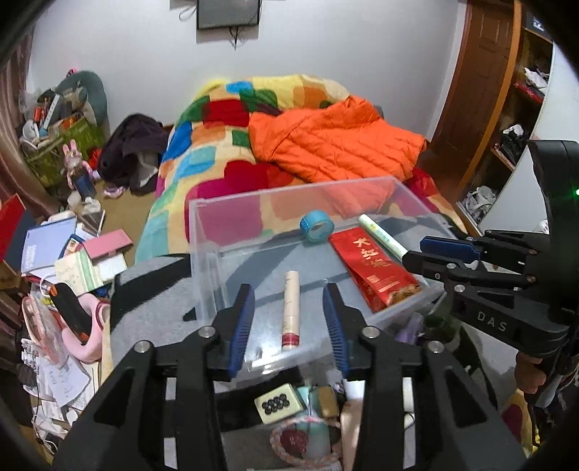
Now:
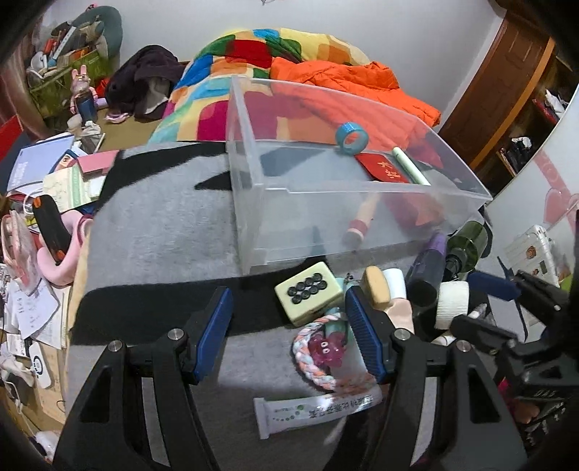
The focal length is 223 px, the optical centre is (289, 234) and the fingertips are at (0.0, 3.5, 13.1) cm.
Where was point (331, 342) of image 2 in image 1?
[297, 437]
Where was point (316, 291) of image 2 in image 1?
[281, 407]
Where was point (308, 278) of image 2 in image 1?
[276, 396]
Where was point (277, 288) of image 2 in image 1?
[254, 401]
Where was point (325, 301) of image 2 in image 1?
[288, 415]
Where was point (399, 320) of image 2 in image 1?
[358, 415]
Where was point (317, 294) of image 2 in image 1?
[282, 409]
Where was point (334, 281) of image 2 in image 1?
[295, 401]
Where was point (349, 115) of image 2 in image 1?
[315, 195]
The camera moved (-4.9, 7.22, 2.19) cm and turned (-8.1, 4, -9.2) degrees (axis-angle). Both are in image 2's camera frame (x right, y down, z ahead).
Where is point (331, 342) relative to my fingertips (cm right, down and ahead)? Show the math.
In image 1: (297, 437)
Lens distortion: too large to triangulate
Depth by eye ≈ 11.1 cm
Right of the camera ≈ 2.3 cm
Down from the camera ≈ 6.0 cm
Offset = (right, down, depth) - fingertips = (2.3, 6.0, 11.1) - (0.0, 3.5, 13.1) = (2.3, 2.5, -2.0) cm
Between the fingers? no
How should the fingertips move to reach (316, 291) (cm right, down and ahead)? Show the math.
In image 1: (281, 407)
Lens distortion: too large to triangulate
Depth by eye ≈ 12.1 cm
Right of the camera = (x - centre x) × depth / focal length = (316 - 289) × 12.1 / 223 = 1.5 cm
Down from the camera = (y - centre y) × depth / focal length = (291 - 234) × 12.1 / 223 = 3.1 cm
Offset = (right, down, depth) - fingertips = (1.5, 3.1, 12.1) - (0.0, 3.5, 13.1) = (1.5, -0.4, -1.0) cm
Between the fingers? yes
